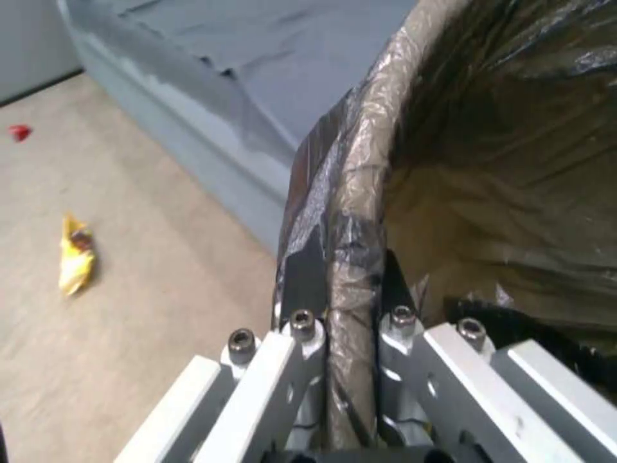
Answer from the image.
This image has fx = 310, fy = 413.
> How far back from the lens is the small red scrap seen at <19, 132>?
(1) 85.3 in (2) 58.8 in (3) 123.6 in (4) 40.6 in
(4) 40.6 in
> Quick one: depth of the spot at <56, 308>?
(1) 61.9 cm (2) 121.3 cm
(1) 61.9 cm
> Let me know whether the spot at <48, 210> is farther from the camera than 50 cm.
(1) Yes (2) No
(1) Yes
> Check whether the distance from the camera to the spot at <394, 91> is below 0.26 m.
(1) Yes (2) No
(1) Yes
